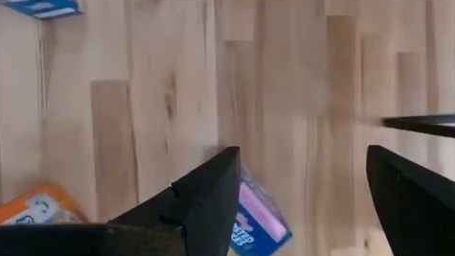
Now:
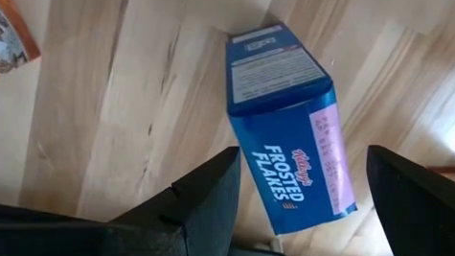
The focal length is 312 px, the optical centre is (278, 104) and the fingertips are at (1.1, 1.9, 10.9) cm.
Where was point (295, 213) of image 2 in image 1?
[253, 250]
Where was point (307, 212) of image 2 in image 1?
[259, 247]
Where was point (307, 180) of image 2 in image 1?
[249, 228]
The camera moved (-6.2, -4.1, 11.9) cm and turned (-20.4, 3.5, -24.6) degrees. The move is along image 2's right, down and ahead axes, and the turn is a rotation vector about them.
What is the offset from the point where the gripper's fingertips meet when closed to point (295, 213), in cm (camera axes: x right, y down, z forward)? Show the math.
In image 1: (253, 250)
Lens distortion: small
With the camera's turn undone = (253, 250) rotated by (20.4, -3.5, 24.6) degrees = (205, 108)
Disparity in y = 108 - 213 = -105 px
Pixels from centre = 108 - 104 = 4 px
Depth = (focal length * move down - pixels from centre * move ahead) / disparity = (312 * (-4.1) - 4 * 11.9) / (-105) = (-1279.2 - 47.6) / (-105) = -1326.8 / (-105) = 12.6 cm
Right of the camera = (x - centre x) * depth / focal length = (295 - 278) * 12.6 / 312 = 0.7 cm
Down from the camera = (y - centre y) * depth / focal length = (213 - 104) * 12.6 / 312 = 4.4 cm
From the fingertips = (right, down, depth) - fingertips = (0.7, 4.4, 12.6) - (1.1, 1.9, 10.9) = (-0.4, 2.5, 1.7) cm
Between the fingers? no
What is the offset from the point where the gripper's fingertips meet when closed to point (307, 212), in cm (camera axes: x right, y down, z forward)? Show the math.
In image 1: (259, 247)
Lens distortion: small
With the camera's turn undone = (259, 247) rotated by (20.4, -3.5, 24.6) degrees = (211, 108)
Disparity in y = 108 - 212 = -104 px
Pixels from centre = 108 - 104 = 4 px
Depth = (focal length * move down - pixels from centre * move ahead) / disparity = (312 * (-4.1) - 4 * 11.9) / (-104) = (-1279.2 - 47.6) / (-104) = -1326.8 / (-104) = 12.8 cm
Right of the camera = (x - centre x) * depth / focal length = (307 - 278) * 12.8 / 312 = 1.2 cm
Down from the camera = (y - centre y) * depth / focal length = (212 - 104) * 12.8 / 312 = 4.4 cm
From the fingertips = (right, down, depth) - fingertips = (1.2, 4.4, 12.8) - (1.1, 1.9, 10.9) = (0.1, 2.5, 1.9) cm
Between the fingers? no
